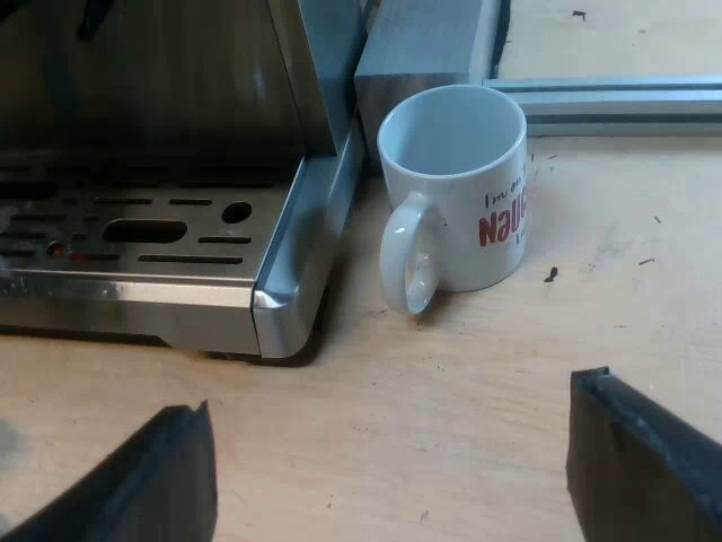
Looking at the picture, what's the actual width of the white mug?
about 76 mm

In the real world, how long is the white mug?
about 121 mm

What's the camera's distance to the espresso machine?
about 469 mm

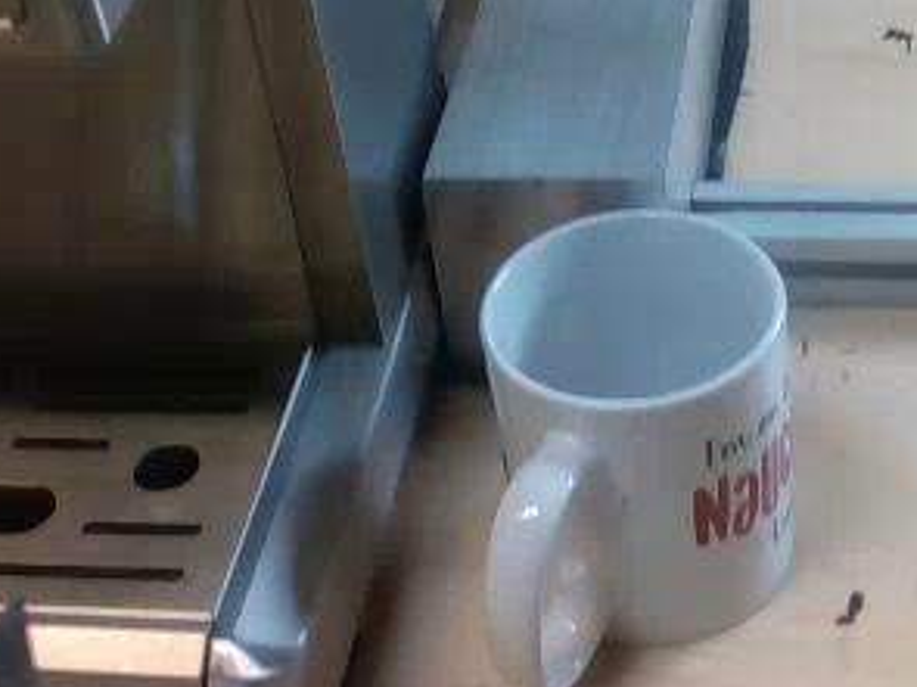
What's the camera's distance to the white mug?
about 547 mm

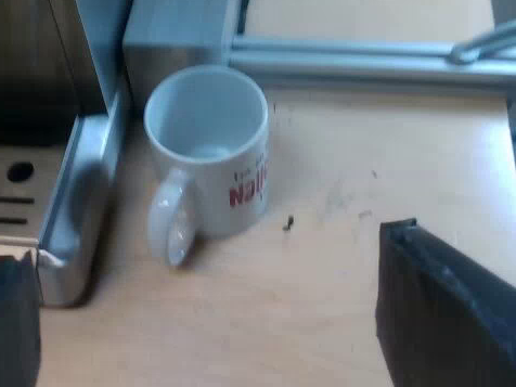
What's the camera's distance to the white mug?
about 481 mm

